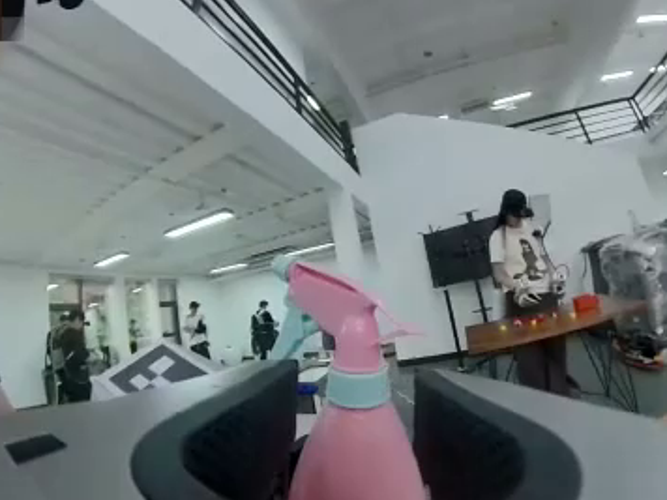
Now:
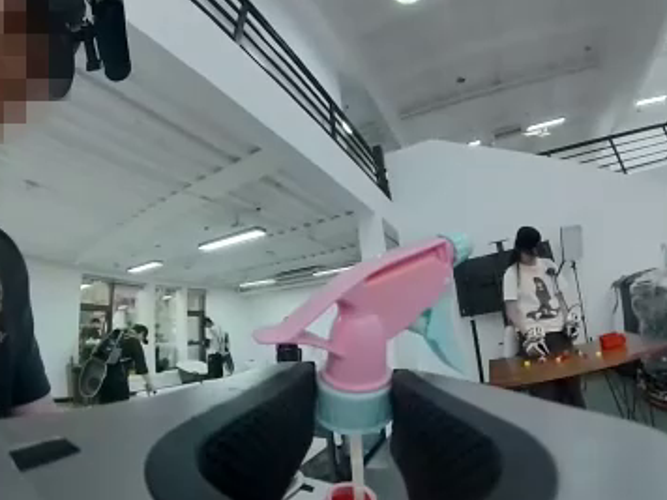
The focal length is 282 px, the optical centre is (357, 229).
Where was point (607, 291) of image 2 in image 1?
[576, 256]
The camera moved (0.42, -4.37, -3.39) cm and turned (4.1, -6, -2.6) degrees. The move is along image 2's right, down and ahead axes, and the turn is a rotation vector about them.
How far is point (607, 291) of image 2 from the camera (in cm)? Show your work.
Match in image 1: (576, 256)
Lens distortion: too large to triangulate
Depth by eye ~ 229.1 cm
